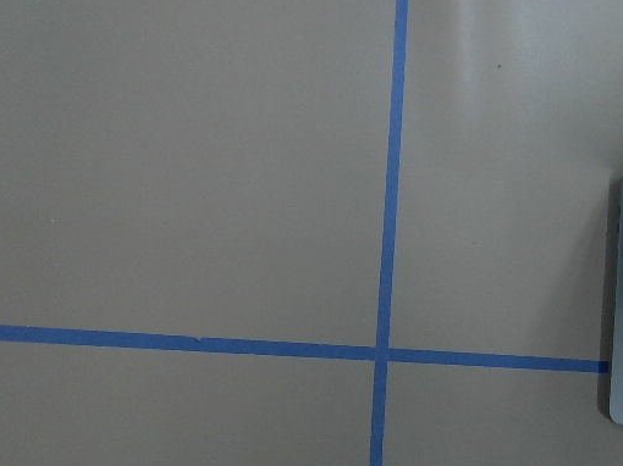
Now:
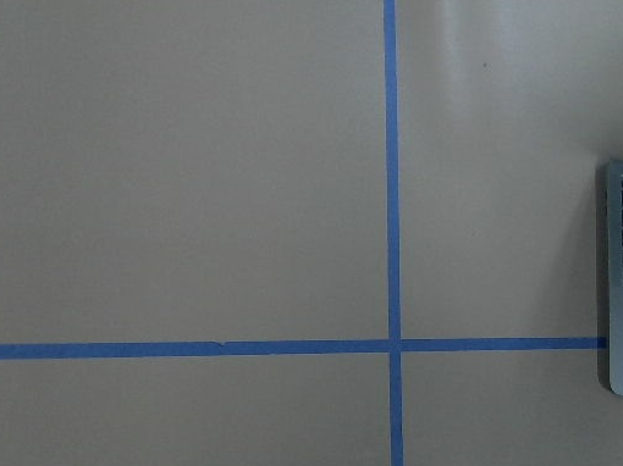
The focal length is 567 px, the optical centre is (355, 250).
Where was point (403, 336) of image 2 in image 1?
[391, 344]
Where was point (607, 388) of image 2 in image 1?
[606, 416]
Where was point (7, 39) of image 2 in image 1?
[0, 8]
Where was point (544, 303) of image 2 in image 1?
[544, 320]
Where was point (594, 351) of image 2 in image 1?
[595, 376]
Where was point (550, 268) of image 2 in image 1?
[553, 285]
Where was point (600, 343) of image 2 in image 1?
[602, 367]
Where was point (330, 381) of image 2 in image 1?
[310, 386]
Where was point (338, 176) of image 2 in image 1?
[335, 172]
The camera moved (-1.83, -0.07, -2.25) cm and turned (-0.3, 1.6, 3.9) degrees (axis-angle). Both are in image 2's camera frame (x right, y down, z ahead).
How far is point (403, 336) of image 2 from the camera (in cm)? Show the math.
Same point in image 1: (391, 344)
Lens distortion: small
Without the rotation = (391, 344) rotated by (0.3, -1.6, -3.9) degrees = (381, 339)
Parallax in x = 381 - 403 = -22 px
Pixels from centre = 381 - 355 = 26 px
Depth = (focal length * move right - pixels from centre * move ahead) / parallax = (567 * (-1.83) - 26 * (-2.25)) / (-22) = (-1037.61 - (-58.5)) / (-22) = -979.11 / (-22) = 44.5 cm
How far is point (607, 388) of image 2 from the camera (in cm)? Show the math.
Same point in image 1: (606, 416)
Lens distortion: small
Without the rotation = (606, 416) rotated by (0.3, -1.6, -3.9) degrees = (597, 394)
Parallax in x = 597 - 607 = -10 px
Pixels from centre = 597 - 355 = 242 px
Depth = (focal length * move right - pixels from centre * move ahead) / parallax = (567 * (-1.83) - 242 * (-2.25)) / (-10) = (-1037.61 - (-544.5)) / (-10) = -493.11 / (-10) = 49.3 cm
